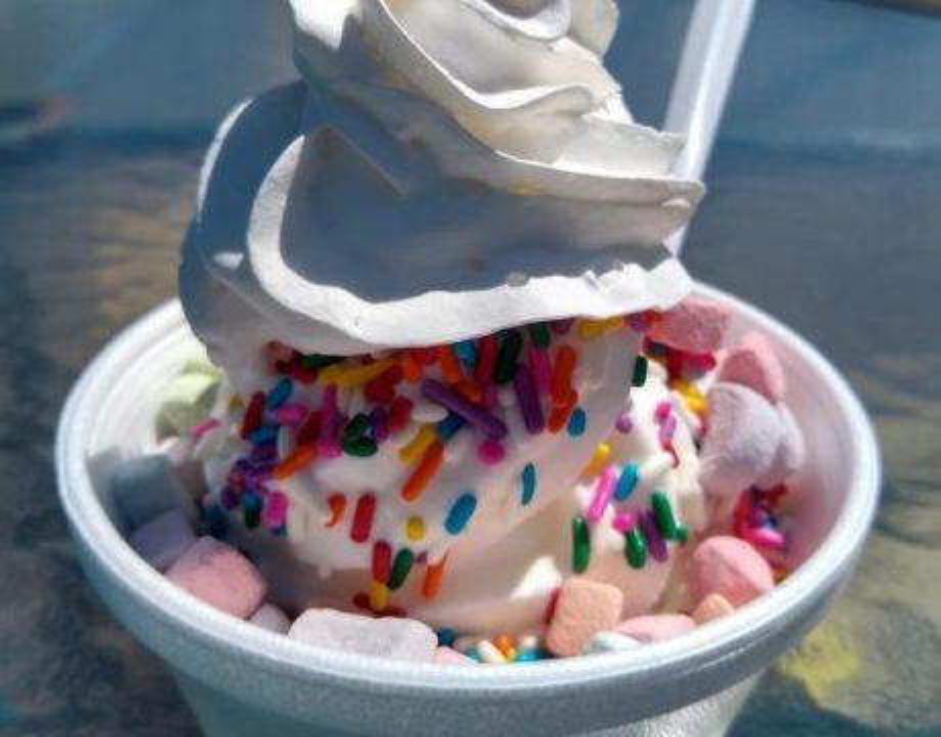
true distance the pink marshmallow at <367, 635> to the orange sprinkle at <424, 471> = 1.9 cm.
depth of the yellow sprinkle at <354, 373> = 21.1 cm.
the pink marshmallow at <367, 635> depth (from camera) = 19.9 cm.
